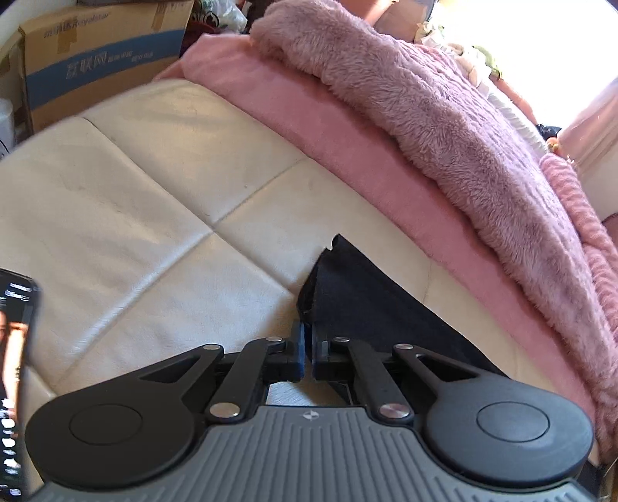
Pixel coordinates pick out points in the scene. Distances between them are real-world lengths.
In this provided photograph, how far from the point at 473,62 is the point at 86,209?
227.2 centimetres

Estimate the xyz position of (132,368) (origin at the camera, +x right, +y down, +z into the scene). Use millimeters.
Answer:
(-109, 72, 144)

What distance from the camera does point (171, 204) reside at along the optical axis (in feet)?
0.719

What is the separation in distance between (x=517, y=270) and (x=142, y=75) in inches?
51.17

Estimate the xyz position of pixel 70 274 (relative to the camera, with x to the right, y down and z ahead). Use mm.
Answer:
(-169, 16, 152)

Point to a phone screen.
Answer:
(15,367)

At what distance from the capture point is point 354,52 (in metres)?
0.308

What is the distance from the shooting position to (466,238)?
0.357 meters

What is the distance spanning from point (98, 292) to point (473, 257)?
1.384ft

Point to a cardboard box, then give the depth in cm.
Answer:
(104, 58), 63.4 cm

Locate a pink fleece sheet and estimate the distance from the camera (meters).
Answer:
[309,127], 0.342 meters

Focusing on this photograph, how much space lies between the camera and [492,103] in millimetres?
1517

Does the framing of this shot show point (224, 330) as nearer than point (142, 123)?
Yes

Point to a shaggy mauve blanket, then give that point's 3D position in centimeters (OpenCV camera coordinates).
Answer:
(444,127), at (17.5, -15.9, 31.9)

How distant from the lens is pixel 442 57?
1.355m

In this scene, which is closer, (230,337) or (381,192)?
(230,337)

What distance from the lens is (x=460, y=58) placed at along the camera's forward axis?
1.467 m

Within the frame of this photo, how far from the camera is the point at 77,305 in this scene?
0.475 feet

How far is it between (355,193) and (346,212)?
41 mm

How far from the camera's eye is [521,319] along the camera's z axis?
35.3 centimetres

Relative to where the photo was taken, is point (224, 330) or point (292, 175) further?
point (292, 175)
